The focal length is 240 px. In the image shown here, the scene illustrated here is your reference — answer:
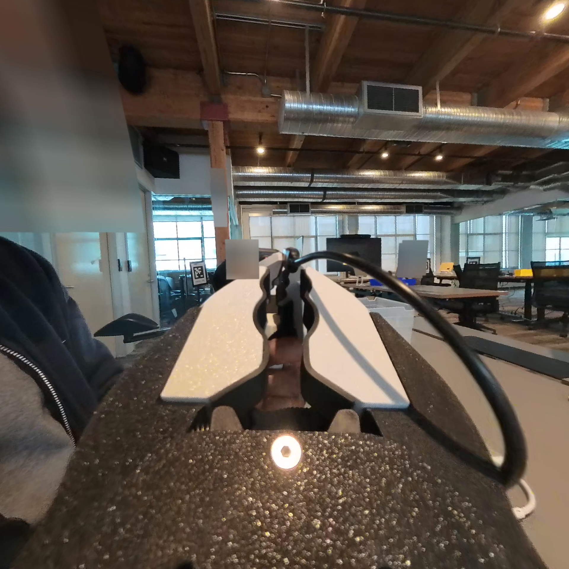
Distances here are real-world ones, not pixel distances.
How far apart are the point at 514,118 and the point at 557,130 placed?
67.5cm

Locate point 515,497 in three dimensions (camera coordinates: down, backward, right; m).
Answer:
(0.183, -0.205, 0.198)

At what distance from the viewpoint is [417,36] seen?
8.385ft

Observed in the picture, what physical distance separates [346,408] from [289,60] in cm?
381.2

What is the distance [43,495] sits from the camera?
0.638ft

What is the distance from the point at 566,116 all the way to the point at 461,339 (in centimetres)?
492.9

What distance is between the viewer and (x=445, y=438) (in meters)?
0.06

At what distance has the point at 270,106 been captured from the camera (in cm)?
304.5

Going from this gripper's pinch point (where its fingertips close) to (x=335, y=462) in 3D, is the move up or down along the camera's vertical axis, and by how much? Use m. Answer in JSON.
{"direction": "down", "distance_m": 0.044}

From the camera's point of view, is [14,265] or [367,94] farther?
[367,94]

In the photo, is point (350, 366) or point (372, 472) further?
point (350, 366)

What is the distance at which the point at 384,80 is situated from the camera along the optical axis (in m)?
3.13

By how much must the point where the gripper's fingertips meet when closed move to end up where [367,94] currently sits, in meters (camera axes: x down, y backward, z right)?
(-1.962, -2.333, 0.859)

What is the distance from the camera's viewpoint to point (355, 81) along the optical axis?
3152 millimetres

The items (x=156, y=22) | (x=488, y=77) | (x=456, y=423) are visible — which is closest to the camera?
(x=456, y=423)

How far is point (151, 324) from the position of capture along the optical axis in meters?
0.57

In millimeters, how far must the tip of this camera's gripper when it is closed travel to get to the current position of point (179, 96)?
3761

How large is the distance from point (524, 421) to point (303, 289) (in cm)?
38.1

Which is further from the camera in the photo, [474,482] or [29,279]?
[29,279]

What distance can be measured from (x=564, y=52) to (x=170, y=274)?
20.349 ft

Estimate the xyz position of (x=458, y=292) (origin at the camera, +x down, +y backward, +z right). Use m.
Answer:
(0.079, -2.393, 1.739)

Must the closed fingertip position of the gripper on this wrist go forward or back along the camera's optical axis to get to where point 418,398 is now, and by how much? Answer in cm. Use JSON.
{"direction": "back", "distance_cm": 7.9}

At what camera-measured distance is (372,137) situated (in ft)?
9.72

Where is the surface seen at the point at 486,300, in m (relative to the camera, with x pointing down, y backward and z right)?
(0.184, -2.820, 2.382)

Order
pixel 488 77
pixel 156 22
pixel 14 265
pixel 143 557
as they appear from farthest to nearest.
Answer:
pixel 488 77 > pixel 156 22 > pixel 14 265 > pixel 143 557

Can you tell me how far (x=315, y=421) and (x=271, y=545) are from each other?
21.2cm

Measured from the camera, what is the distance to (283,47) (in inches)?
103.55
